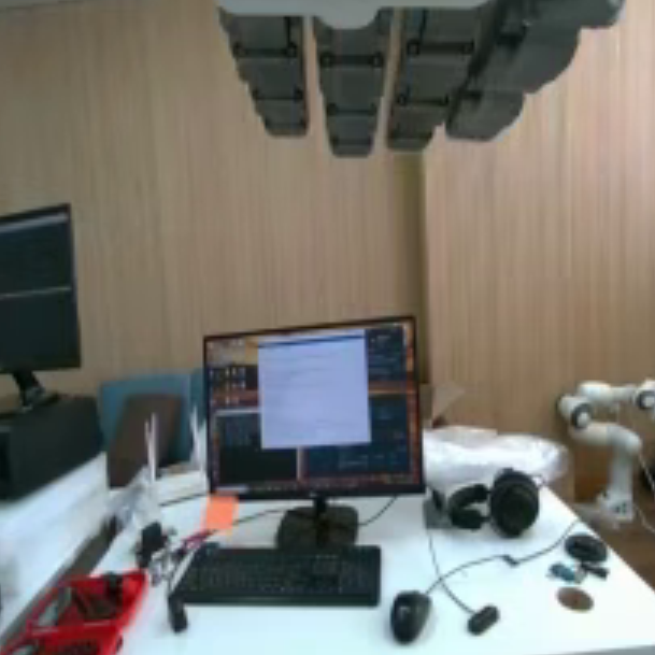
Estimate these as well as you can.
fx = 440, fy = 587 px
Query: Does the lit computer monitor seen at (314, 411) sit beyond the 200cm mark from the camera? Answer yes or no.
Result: no
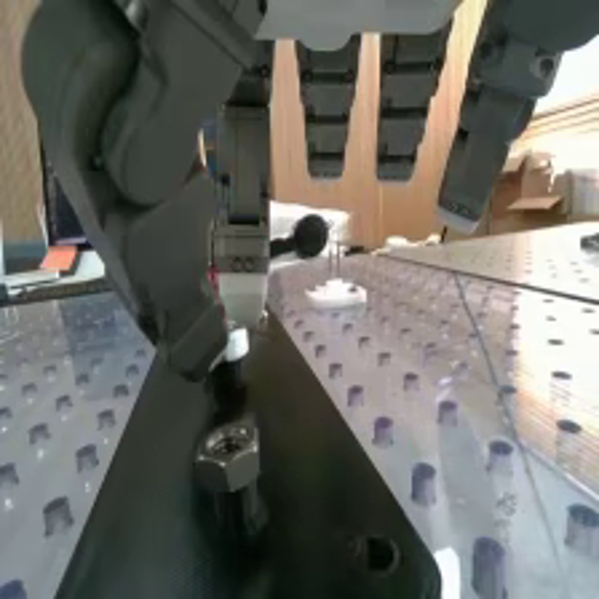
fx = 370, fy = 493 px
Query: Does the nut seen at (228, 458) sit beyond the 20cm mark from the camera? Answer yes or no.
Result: no
